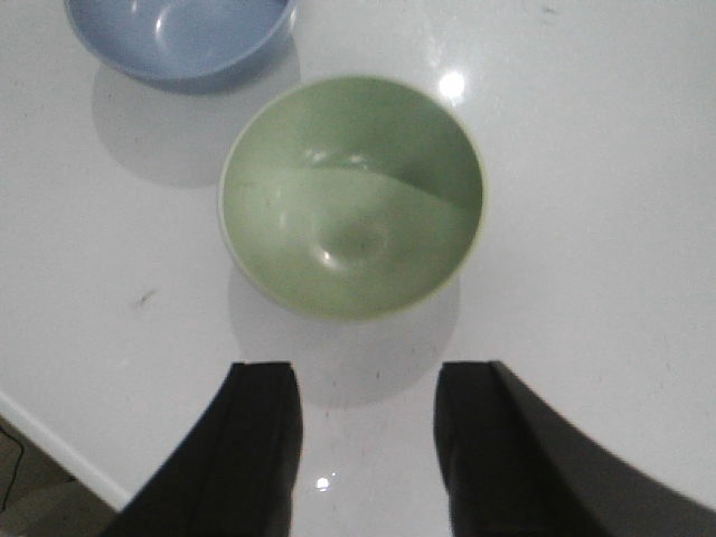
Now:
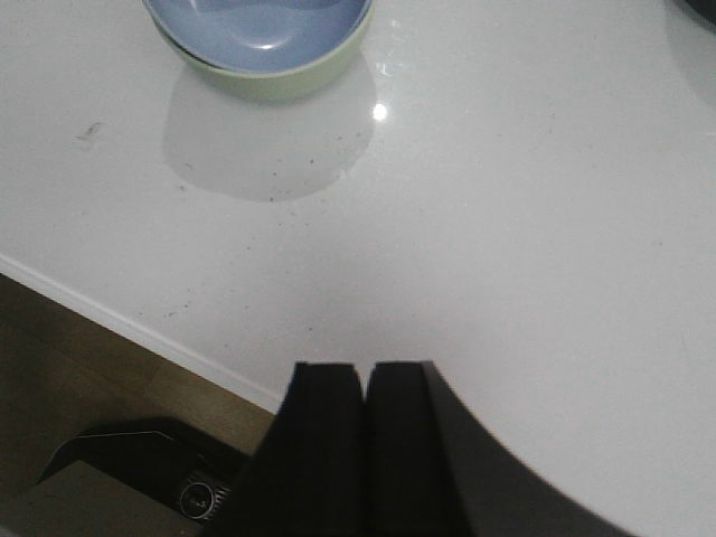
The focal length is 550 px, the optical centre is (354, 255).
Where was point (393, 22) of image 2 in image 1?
[492, 210]
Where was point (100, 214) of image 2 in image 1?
[141, 407]
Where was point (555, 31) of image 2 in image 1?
[687, 251]
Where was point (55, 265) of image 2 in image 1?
[89, 463]
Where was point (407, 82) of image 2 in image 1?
[499, 292]
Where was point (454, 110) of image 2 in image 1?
[550, 338]
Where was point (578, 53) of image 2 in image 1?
[712, 284]
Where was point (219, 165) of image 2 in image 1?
hidden
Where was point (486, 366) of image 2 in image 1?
out of view
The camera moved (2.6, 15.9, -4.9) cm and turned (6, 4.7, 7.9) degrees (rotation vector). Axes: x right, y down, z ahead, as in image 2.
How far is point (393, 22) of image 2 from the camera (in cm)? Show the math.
Match in image 1: (492, 210)
Lens distortion: small
Without the rotation = (492, 210) rotated by (-6, -4.7, -7.9) degrees = (441, 253)
Parallax in y = 253 - 22 = 231 px
Pixels from centre = 253 - 255 = -2 px
Depth = (focal length * move down - pixels from centre * move ahead) / parallax = (550 * 15.9 - (-2) * (-4.9)) / 231 = (8745 - 9.8) / 231 = 8735.2 / 231 = 37.8 cm
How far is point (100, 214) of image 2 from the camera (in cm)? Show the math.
Match in image 1: (141, 407)
Lens distortion: small
Without the rotation = (141, 407) rotated by (-6, -4.7, -7.9) degrees = (107, 511)
Parallax in y = 511 - 214 = 297 px
Pixels from centre = 511 - 255 = 256 px
Depth = (focal length * move down - pixels from centre * move ahead) / parallax = (550 * 15.9 - 256 * (-4.9)) / 297 = (8745 - (-1254.4)) / 297 = 9999.4 / 297 = 33.7 cm
